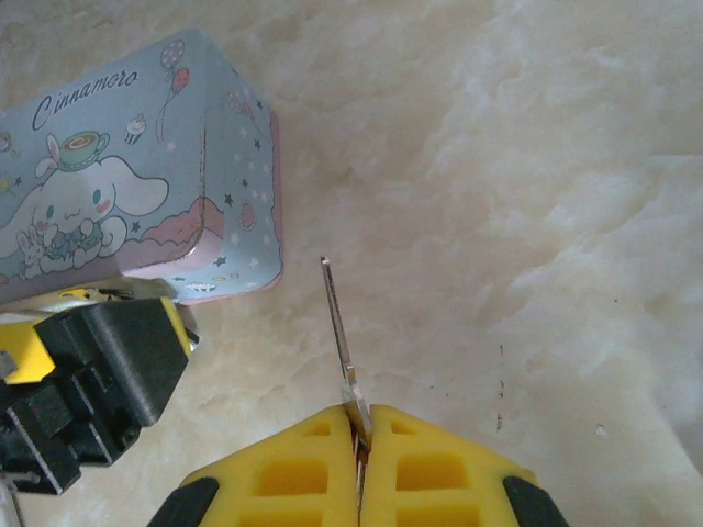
Which is at less depth: the point at x=305, y=469 or the point at x=75, y=501? -> Comparing the point at x=305, y=469 and the point at x=75, y=501, the smaller distance from the camera belongs to the point at x=305, y=469.
What depth would a depth sensor at the camera report for the point at x=56, y=266? -> Relative to the camera, the point at x=56, y=266 sits at a depth of 21.5 cm.
What is the depth value of the point at x=244, y=45? -> Seen from the camera, the point at x=244, y=45 lies at a depth of 31.3 cm.
what is distance of the point at x=6, y=130 to the camera -> From the lens, the point at x=6, y=130 is about 26.1 cm away.
How distant is the point at x=328, y=351 from the point at x=56, y=266? -> The direct distance between the point at x=56, y=266 and the point at x=328, y=351 works out to 14.5 cm.
